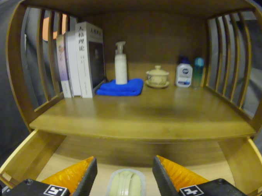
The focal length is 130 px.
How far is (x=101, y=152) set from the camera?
29.7 cm

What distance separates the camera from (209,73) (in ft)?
1.411

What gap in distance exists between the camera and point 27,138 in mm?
194

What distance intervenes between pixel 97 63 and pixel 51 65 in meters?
0.161

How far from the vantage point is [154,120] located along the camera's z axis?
24.1 cm

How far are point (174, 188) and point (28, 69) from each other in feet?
4.181

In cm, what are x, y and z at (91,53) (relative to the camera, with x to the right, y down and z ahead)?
(-11.8, -15.8, 34.5)

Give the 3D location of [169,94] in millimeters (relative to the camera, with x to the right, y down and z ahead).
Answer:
(123, -16, 390)

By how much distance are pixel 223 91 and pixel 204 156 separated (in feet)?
0.784

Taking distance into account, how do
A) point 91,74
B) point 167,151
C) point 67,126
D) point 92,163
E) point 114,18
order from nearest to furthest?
point 92,163 → point 67,126 → point 167,151 → point 91,74 → point 114,18

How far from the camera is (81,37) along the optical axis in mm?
295

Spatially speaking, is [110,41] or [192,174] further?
[110,41]

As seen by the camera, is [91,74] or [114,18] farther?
[114,18]

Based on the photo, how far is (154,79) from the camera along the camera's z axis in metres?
0.426

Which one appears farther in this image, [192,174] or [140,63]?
[140,63]

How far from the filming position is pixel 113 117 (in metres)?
0.257

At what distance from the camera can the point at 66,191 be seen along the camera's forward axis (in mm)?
53

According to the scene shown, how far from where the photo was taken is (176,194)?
5.8 cm

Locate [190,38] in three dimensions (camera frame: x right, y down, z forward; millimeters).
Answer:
(237, -282, 408)

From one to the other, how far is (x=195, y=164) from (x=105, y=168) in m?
0.221

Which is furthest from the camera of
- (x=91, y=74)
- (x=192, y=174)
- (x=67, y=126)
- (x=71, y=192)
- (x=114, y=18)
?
(x=114, y=18)

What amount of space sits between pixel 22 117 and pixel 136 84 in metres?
0.367

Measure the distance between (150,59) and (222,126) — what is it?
0.376 metres
